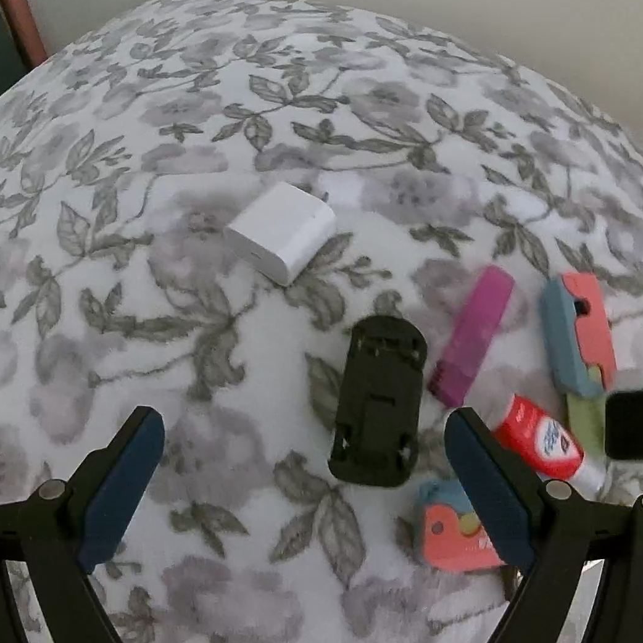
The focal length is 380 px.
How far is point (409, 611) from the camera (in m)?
0.124
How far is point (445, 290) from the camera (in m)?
0.192
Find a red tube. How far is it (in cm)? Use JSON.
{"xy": [545, 440], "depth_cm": 13.7}
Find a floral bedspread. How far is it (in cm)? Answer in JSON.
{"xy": [181, 129], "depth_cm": 26.1}
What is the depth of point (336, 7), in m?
0.368
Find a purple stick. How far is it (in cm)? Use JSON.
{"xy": [474, 341], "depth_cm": 17.0}
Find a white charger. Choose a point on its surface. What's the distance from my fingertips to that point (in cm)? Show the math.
Where the fingertips would meet: pixel (301, 406), depth ≈ 13.1 cm
White charger: pixel (280, 229), depth ≈ 18.2 cm
Ahead = object depth − fingertip depth = 18.2 − 13.1 = 5.1 cm
Right of the fingertips ≈ -1.0 cm
Down from the fingertips ≈ -7.3 cm
Total distance = √(ahead² + right² + down²) = √(5.1² + (-1.0)² + (-7.3)²) = 9.0 cm
